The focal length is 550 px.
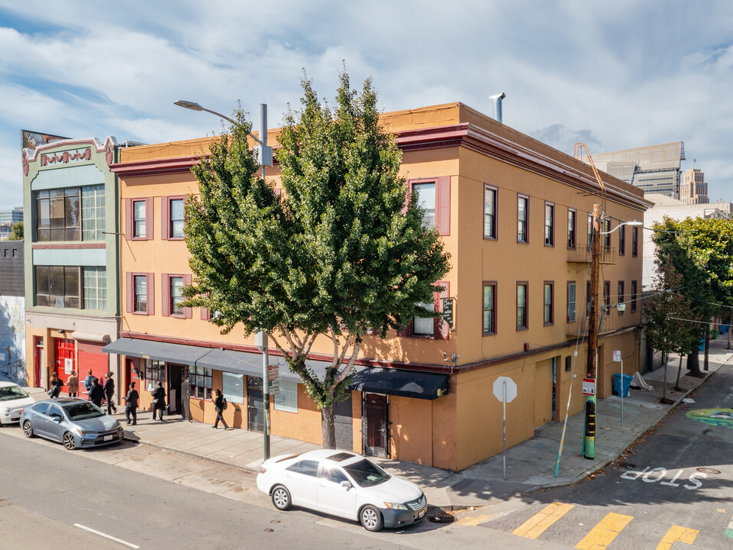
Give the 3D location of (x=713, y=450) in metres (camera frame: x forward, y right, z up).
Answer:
(19.58, 12.60, -6.36)

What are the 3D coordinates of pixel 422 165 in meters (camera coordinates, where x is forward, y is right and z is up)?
(17.44, 1.79, 3.49)

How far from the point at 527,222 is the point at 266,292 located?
11.3 metres

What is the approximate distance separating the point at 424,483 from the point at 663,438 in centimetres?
1156

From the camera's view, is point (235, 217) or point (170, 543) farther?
point (235, 217)

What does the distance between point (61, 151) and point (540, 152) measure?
23143mm

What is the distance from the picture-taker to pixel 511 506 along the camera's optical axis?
14073mm

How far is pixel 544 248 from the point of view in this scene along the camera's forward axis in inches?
872

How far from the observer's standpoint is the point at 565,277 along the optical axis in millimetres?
24012

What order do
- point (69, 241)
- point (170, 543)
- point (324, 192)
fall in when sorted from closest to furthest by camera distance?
point (170, 543) → point (324, 192) → point (69, 241)

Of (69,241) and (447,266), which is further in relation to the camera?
(69,241)

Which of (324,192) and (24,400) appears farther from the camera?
(24,400)

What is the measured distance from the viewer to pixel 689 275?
3357 cm

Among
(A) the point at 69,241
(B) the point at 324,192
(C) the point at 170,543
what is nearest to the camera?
(C) the point at 170,543

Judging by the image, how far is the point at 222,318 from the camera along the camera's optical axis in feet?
50.7

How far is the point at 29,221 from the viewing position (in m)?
29.4

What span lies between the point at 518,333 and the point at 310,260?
9913mm

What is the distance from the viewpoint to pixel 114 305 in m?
25.7

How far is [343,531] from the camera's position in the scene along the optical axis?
1237 centimetres

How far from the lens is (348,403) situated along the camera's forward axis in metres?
18.9

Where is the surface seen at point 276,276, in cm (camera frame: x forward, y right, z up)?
(1374, -225, -5)

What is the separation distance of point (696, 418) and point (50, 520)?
24.9 metres

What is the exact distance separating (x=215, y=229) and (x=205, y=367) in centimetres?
838
